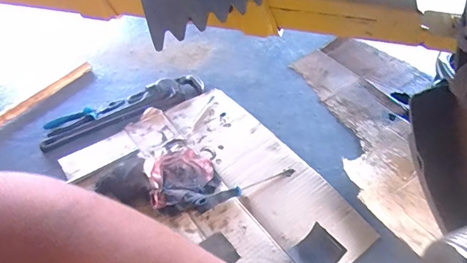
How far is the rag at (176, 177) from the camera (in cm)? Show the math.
Opposite edges: (149, 185), (213, 165)
True span ≈ 14.3 cm
Apparent span = √((213 - 149)² + (185 - 165)²) = 67 px
Focal length ≈ 380 px
Depth = focal length · true span / apparent span = 380 · 14.3 / 67 = 81.1 cm
